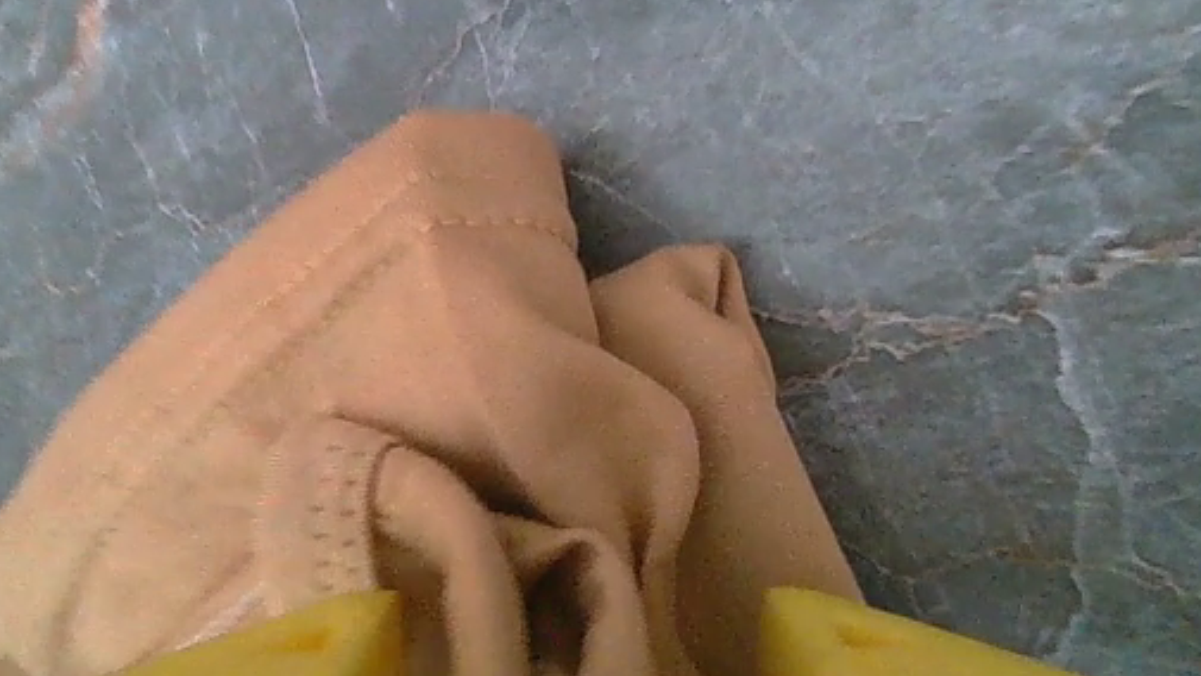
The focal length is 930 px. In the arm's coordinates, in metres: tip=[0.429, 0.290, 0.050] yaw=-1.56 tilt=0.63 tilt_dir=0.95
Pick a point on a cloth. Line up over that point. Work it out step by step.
Cloth: pixel (398, 396)
Going straight down, the gripper lands at: (594, 624)
Gap right in the picture ≈ -0.026 m
Gap up in the picture ≈ 0.020 m
Picture right, in the arm's axes = (cos(yaw), sin(yaw)) = (cos(-1.56), sin(-1.56)) = (0.011, -1.000)
Picture up, in the arm's axes = (-sin(yaw), cos(yaw)) = (1.000, 0.011)
Move = gap right · picture right + gap up · picture up = -0.026 · (0.011, -1.000) + 0.020 · (1.000, 0.011) = (0.020, 0.026) m
New position = tip + move = (0.429, 0.290) + (0.020, 0.026) = (0.449, 0.316) m
Length of the move = √(0.020² + 0.026²) = 0.033 m
Lined up to begin with (within 0.02 m)? 0.033 ≥ 0.02, so no
